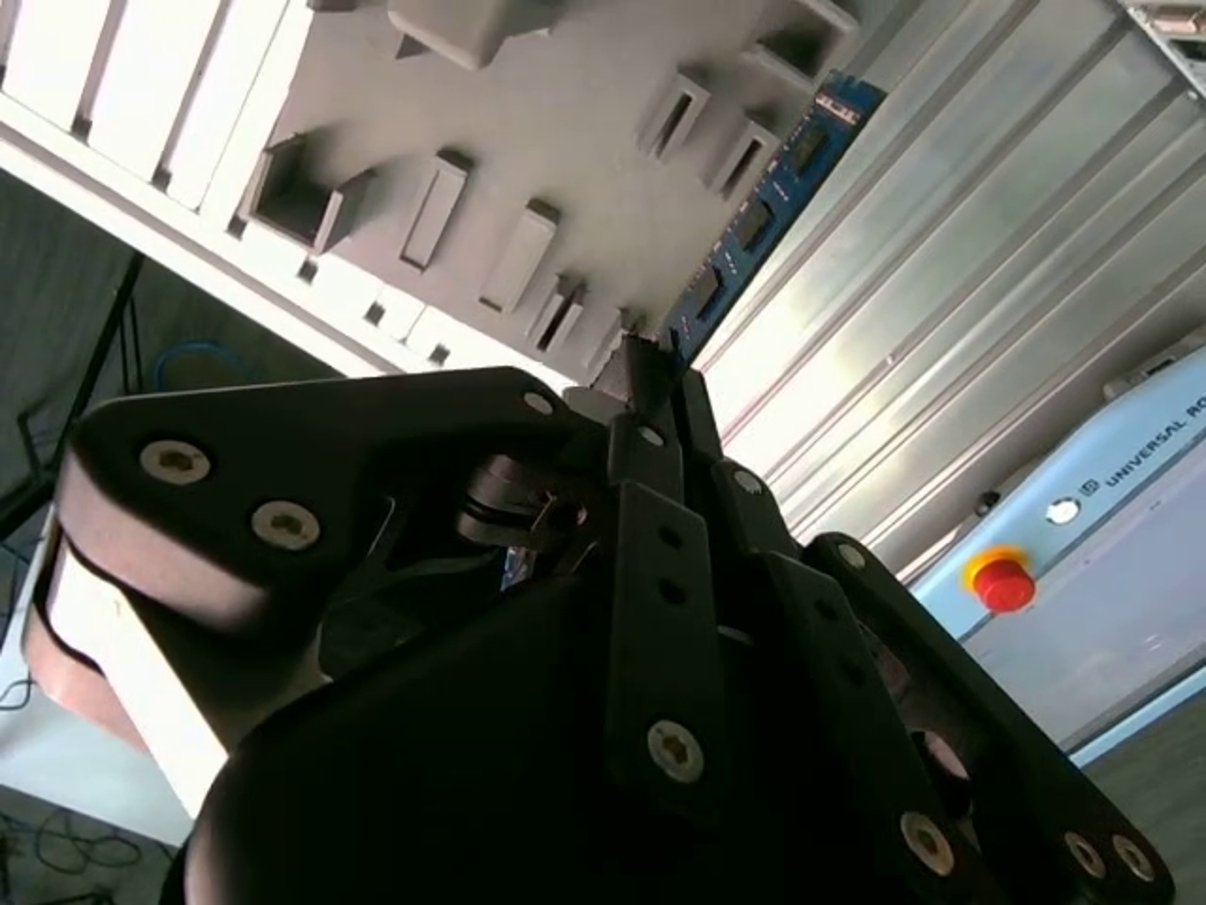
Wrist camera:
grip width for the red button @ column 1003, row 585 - 3 cm
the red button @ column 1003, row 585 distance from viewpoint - 40 cm
